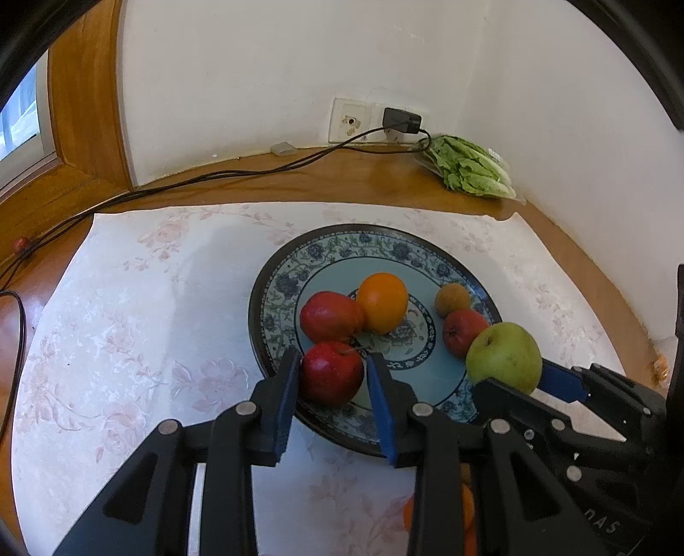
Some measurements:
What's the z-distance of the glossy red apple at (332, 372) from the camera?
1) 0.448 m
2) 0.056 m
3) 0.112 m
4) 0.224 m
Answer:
3
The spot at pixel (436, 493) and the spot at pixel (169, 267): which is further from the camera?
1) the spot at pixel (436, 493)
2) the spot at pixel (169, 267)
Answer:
2
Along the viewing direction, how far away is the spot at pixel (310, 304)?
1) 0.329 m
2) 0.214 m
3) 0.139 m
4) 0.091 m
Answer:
3
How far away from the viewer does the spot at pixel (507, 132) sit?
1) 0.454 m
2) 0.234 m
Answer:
1
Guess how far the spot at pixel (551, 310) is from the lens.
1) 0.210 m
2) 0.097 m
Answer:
1
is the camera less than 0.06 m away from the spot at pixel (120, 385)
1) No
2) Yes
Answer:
1
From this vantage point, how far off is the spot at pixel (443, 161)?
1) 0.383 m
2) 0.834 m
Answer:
1
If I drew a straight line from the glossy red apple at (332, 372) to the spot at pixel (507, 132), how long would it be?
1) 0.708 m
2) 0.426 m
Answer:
1
